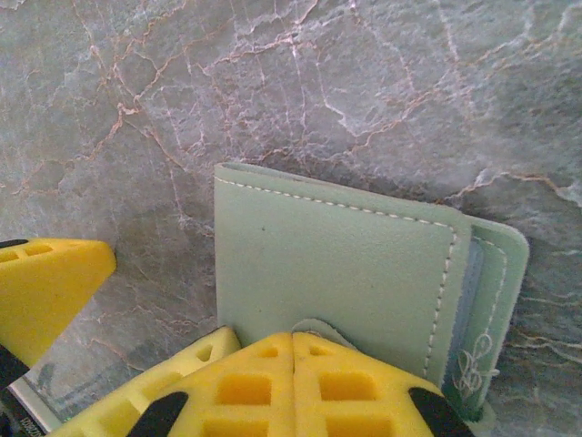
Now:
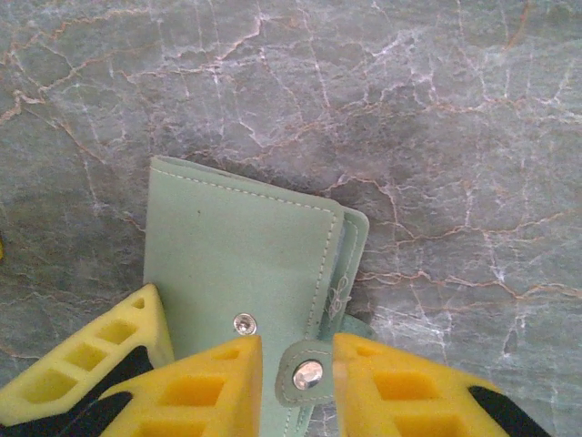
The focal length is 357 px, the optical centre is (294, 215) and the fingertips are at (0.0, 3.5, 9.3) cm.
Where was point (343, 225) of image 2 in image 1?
[472, 248]
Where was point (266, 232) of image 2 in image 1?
[352, 260]
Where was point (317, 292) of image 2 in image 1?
[431, 353]
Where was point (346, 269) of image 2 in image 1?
[488, 321]
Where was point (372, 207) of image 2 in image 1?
[542, 223]
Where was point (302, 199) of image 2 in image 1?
[400, 208]
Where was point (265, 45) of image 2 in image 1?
out of view
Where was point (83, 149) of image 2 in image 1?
[168, 157]
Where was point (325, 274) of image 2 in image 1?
[442, 325]
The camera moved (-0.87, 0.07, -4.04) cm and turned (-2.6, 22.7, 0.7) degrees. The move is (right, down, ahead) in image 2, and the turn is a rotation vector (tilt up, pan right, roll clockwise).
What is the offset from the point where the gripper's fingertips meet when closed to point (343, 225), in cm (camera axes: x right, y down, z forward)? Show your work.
In image 1: (472, 248)
Lens distortion: too large to triangulate
Depth ≈ 12.2 cm
Right of the camera = (x - centre x) · depth / focal length = (343 - 294) · 12.2 / 357 = 1.7 cm
Down from the camera = (y - centre y) · depth / focal length = (225 - 215) · 12.2 / 357 = 0.3 cm
Offset = (right, down, depth) - fingertips = (1.7, 0.3, 12.2) - (0.0, 3.5, 9.3) = (1.7, -3.2, 2.9) cm
If I closed now, would that point be between the fingertips? no
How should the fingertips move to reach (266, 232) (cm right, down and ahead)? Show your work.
In image 1: (352, 260)
Lens distortion: small
With the camera's turn undone = (352, 260) rotated by (2.6, -22.7, -0.7) degrees = (209, 244)
Shift in x = 209 - 266 = -57 px
Pixels from centre = 209 - 294 = -85 px
Depth = (focal length · move right - pixels from centre · move ahead) / shift = (357 · (-0.87) - (-85) · (-4.04)) / (-57) = (-310.59 - 343.4) / (-57) = -653.99 / (-57) = 11.5 cm
Right of the camera = (x - centre x) · depth / focal length = (266 - 294) · 11.5 / 357 = -0.9 cm
Down from the camera = (y - centre y) · depth / focal length = (232 - 215) · 11.5 / 357 = 0.5 cm
Offset = (right, down, depth) - fingertips = (-0.9, 0.5, 11.5) - (0.0, 3.5, 9.3) = (-0.9, -3.0, 2.2) cm
If I closed now, would that point be between the fingertips? no
